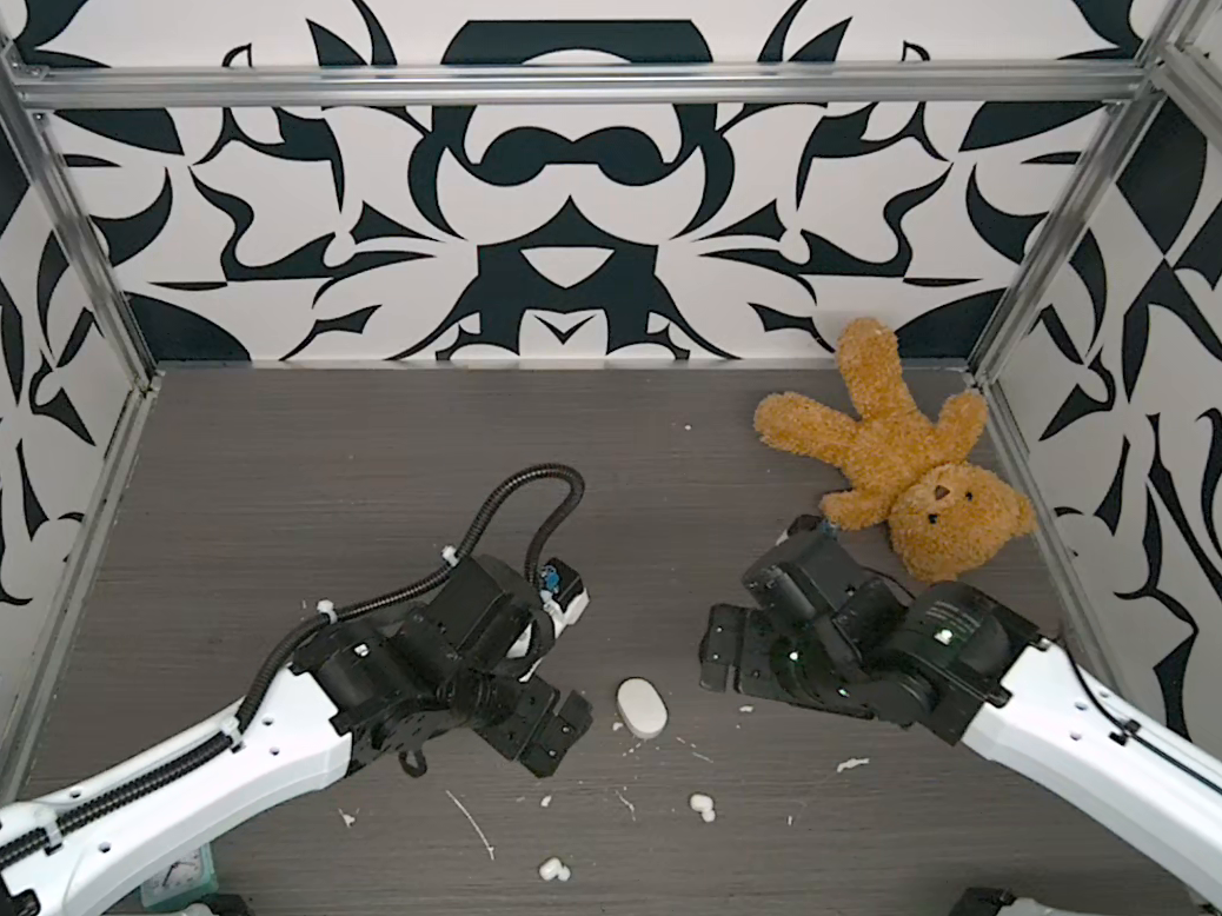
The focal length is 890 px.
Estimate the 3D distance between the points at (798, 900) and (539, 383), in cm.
70.7
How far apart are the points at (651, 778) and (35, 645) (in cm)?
71.2
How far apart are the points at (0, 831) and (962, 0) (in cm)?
106.1
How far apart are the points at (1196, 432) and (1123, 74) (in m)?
0.39
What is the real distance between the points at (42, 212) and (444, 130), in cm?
48.4
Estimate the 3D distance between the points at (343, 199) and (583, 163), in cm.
29.4
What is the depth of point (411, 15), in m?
0.92
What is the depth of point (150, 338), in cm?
124.7
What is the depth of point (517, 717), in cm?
68.2
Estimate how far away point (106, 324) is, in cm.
119.0
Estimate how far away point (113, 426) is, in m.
1.24
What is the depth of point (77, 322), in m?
1.14
